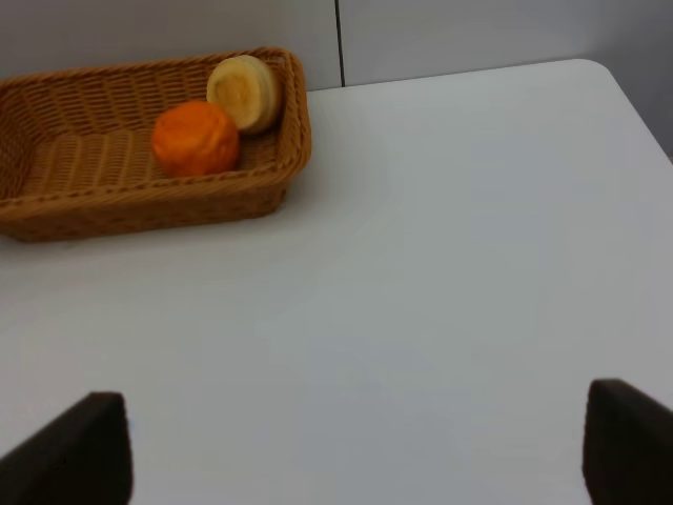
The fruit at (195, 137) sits 0.44m from the gripper's fingertips.
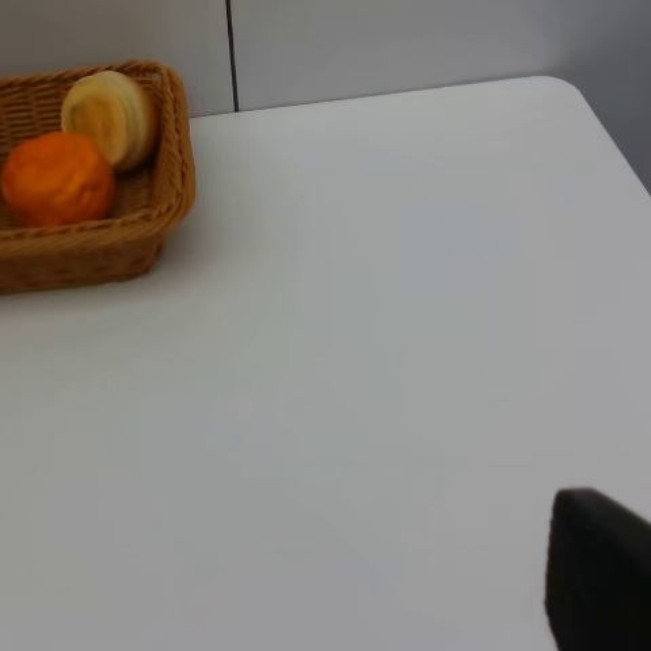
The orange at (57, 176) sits 0.44m from the gripper's fingertips.
